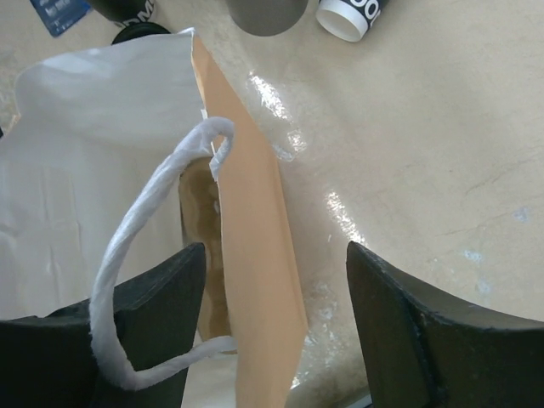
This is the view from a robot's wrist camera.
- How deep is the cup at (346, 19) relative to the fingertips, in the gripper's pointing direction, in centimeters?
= 30.6
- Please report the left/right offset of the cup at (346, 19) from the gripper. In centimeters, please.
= right 7.4
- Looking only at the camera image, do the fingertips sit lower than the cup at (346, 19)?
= yes
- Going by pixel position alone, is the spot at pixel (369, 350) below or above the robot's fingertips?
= below
